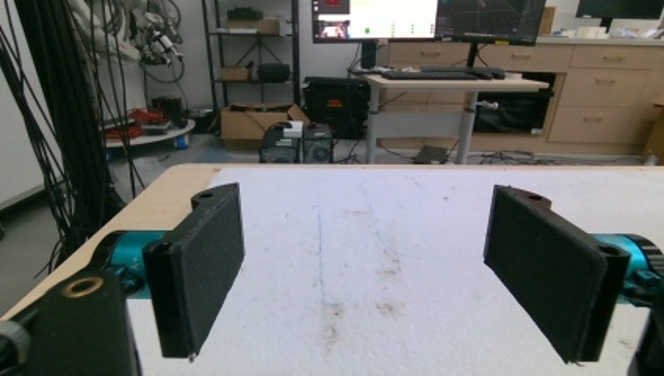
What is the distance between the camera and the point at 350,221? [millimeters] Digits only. 337
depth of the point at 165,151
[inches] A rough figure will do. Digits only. 105
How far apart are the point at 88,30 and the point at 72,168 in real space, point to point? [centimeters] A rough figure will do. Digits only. 154
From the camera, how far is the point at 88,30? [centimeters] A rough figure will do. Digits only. 204
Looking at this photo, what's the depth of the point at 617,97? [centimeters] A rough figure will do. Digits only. 258
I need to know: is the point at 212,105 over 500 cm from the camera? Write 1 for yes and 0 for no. 0
